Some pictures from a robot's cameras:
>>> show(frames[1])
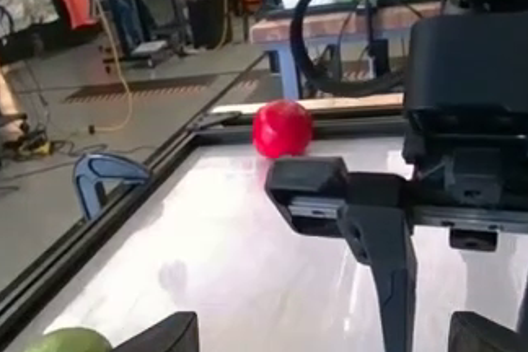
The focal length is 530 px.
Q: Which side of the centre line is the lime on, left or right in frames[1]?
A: left
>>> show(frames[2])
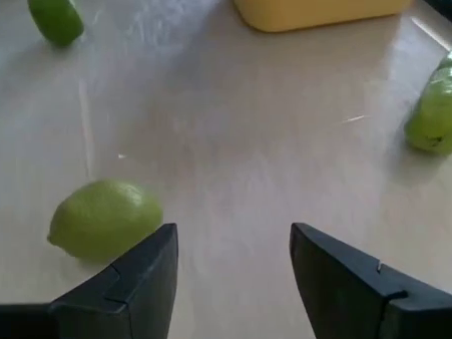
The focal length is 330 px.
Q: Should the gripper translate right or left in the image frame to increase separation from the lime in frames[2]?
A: right
